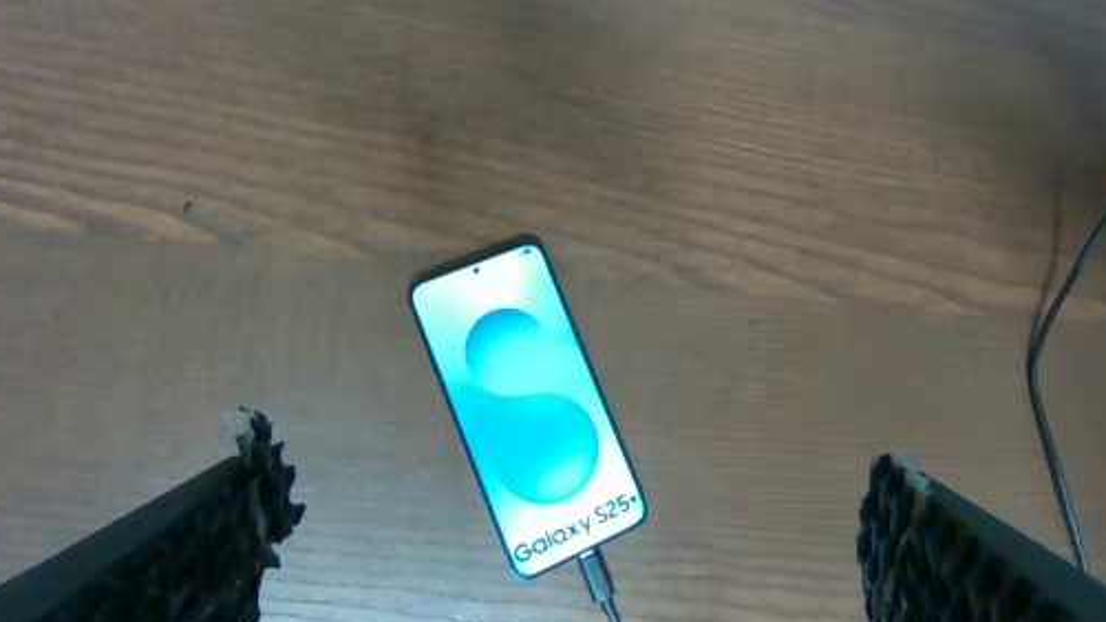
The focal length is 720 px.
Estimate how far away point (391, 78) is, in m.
0.39
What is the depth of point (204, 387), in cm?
34.2
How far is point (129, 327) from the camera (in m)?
0.34
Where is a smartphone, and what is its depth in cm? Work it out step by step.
Position in the image: (544, 448)
Edge pixels: (467, 256), (584, 549)
Size in the image = sqrt((584 - 467)^2 + (549 - 256)^2) = 315 px
Real size: about 16.1 cm
Depth = focal length * real size / size in the image = 720 * 16.1 / 315 = 36.8 cm
